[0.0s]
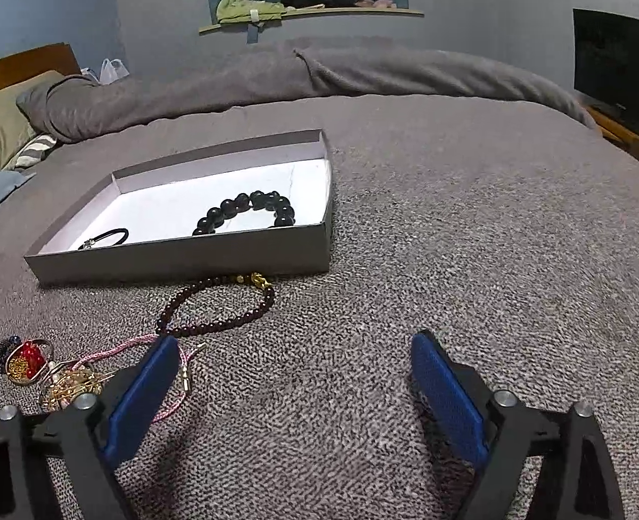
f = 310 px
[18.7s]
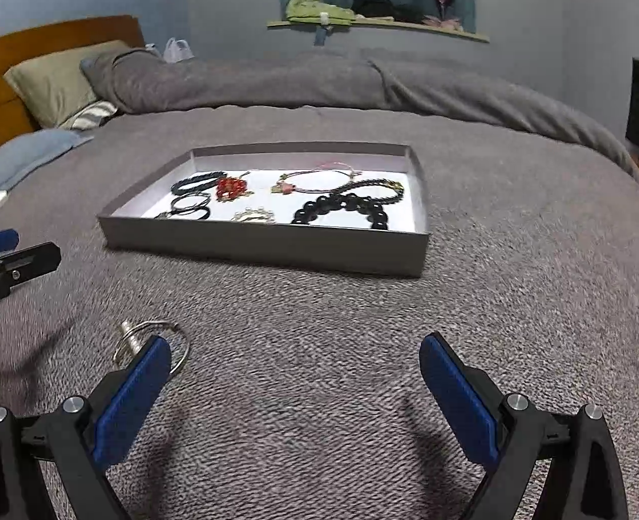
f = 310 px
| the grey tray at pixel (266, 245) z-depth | 21 cm. |
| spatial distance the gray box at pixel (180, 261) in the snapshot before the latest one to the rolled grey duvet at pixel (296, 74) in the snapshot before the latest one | 62 cm. |
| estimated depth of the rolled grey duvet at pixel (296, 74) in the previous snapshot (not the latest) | 63 cm. |
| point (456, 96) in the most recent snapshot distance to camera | 61 cm. |
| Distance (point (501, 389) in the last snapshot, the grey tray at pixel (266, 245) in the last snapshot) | 17 cm. |
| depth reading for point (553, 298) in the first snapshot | 15 cm. |
